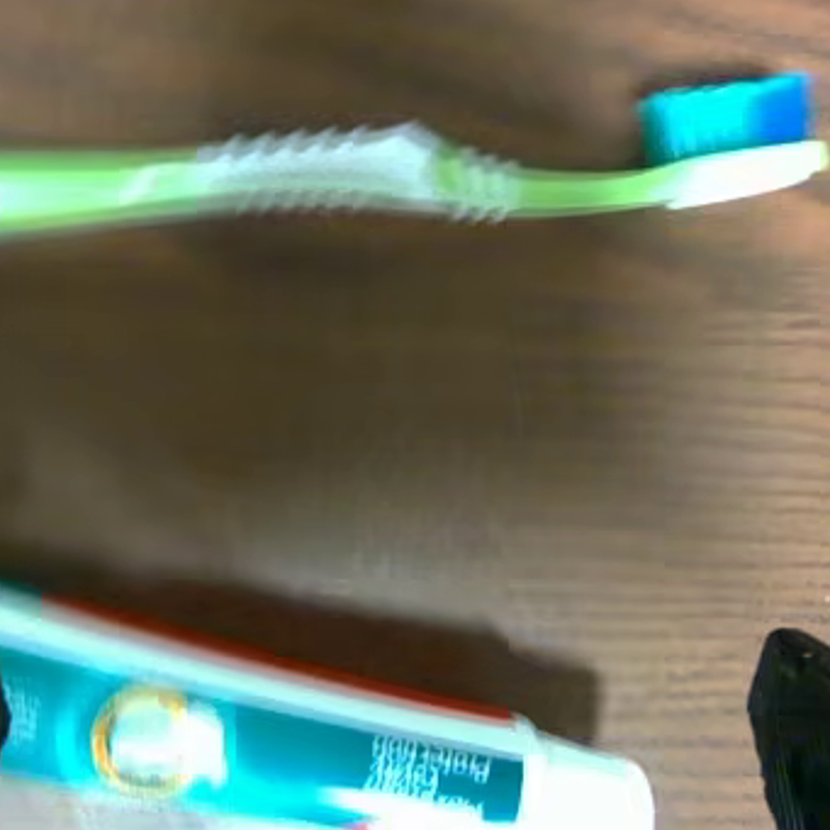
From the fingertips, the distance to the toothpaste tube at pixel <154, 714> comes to 3.5 centimeters.
